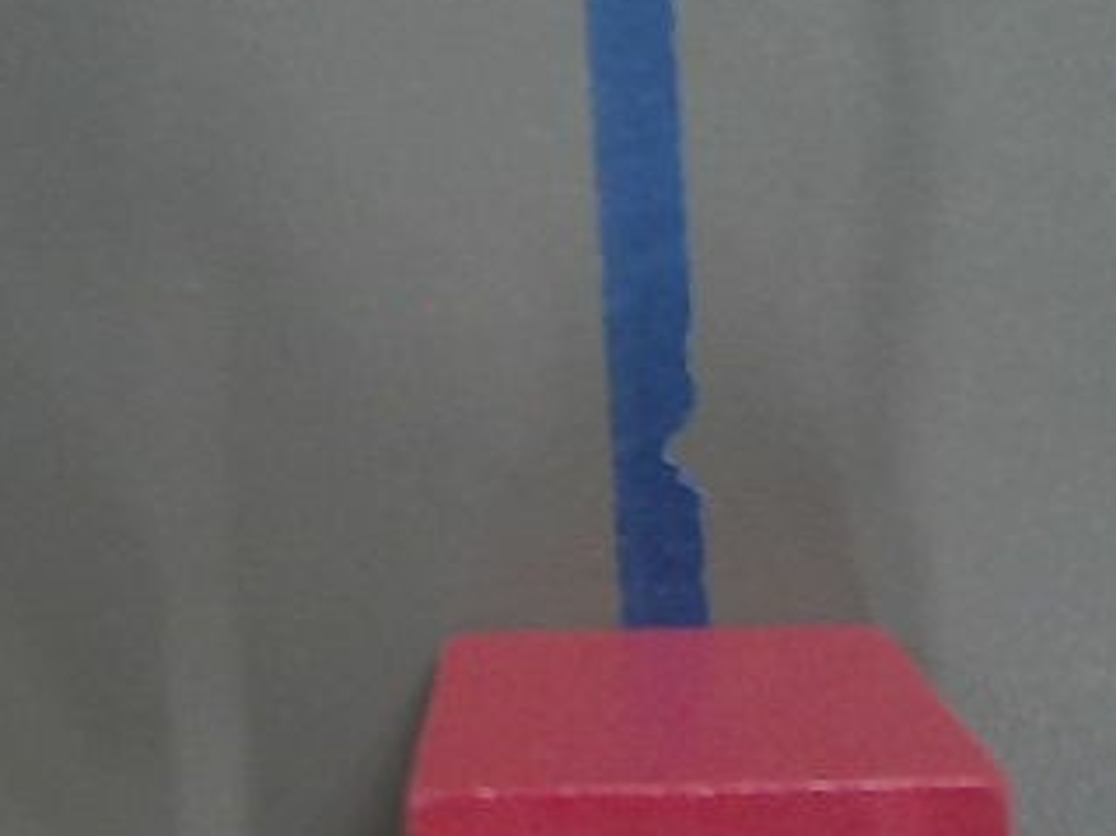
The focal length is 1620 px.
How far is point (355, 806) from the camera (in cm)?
18.2
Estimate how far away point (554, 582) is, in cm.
18.2
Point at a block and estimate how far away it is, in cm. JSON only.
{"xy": [736, 816], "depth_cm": 13.2}
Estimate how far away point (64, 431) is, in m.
0.18
